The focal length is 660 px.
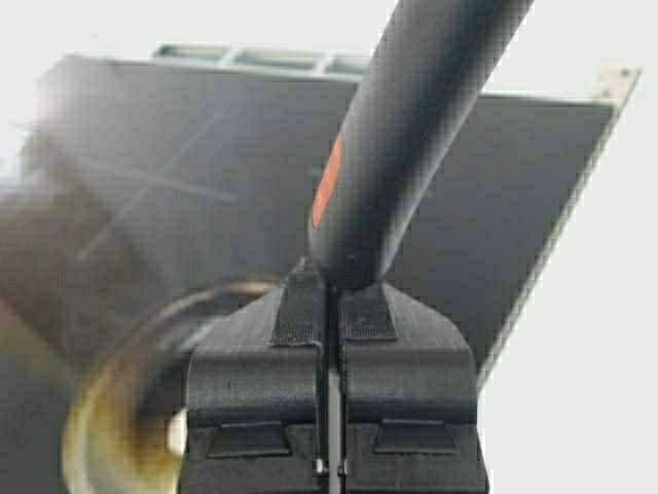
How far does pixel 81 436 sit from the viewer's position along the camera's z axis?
0.43m

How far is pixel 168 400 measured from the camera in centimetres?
43.4

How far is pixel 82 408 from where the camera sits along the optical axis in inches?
17.47

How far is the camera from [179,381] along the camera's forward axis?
1.435 ft

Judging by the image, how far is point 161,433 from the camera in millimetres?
431

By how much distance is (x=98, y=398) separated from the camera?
1.449 ft
